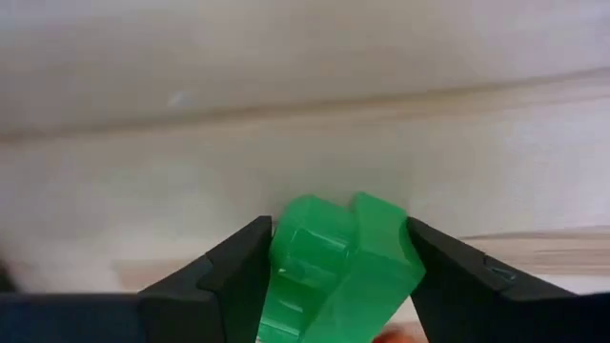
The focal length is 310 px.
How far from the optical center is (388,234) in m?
0.090

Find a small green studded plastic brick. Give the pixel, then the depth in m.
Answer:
(335,272), 0.086 m

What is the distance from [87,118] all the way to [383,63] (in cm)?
9.3

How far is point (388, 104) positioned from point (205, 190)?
67 millimetres

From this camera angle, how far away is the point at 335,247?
0.083 m

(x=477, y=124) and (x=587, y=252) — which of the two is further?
(x=587, y=252)

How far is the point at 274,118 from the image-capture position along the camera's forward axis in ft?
0.311

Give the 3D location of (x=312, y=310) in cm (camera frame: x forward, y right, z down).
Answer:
(9.1, 0.1, 4.0)

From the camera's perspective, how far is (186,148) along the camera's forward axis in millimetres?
100

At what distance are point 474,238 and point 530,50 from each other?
0.213ft

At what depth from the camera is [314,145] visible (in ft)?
0.323

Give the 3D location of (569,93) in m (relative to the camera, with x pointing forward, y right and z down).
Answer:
(0.089, 0.076, -0.023)

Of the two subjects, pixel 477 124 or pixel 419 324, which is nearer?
pixel 477 124

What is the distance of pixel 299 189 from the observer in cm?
10.6

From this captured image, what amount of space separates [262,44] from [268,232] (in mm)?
55

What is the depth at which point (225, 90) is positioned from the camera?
0.091m

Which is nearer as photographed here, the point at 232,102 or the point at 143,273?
the point at 232,102

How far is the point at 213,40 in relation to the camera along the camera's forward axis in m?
0.085
